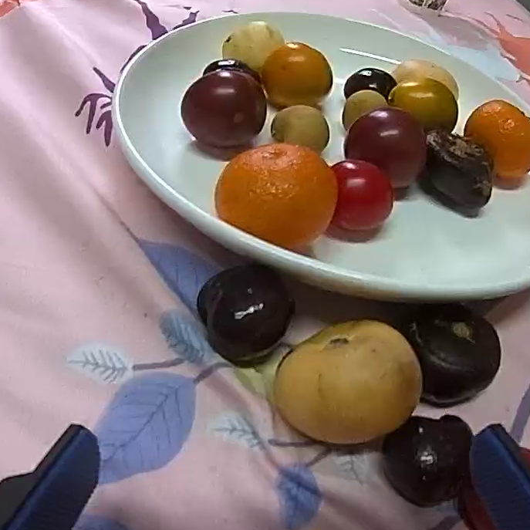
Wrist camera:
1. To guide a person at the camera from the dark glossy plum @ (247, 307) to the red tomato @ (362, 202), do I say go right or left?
right
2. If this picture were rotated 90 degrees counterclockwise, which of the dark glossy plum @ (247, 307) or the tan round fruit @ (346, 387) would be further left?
the dark glossy plum
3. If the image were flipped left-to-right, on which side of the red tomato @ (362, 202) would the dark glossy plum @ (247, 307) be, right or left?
right
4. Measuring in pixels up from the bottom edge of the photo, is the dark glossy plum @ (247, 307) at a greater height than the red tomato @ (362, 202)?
no
